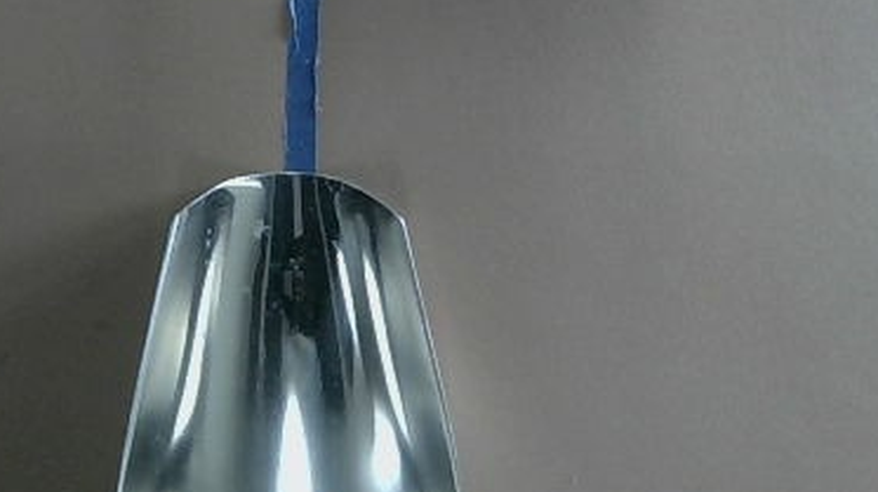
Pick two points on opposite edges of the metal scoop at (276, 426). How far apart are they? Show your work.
Real size ≈ 9.2 cm
Edges: (130, 426), (448, 426)
Size in pixels = 448 − 130 = 318 px
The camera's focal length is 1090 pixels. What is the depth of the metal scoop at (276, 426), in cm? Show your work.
Distance = focal length × real size ÷ size in pixels = 1090 × 9.2 ÷ 318 = 31.5 cm
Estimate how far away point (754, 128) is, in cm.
34.9
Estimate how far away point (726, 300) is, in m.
0.348
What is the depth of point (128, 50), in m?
0.346
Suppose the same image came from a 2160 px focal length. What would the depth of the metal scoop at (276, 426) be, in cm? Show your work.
Distance = focal length × real size ÷ size in pixels = 2160 × 9.2 ÷ 318 = 62.5 cm
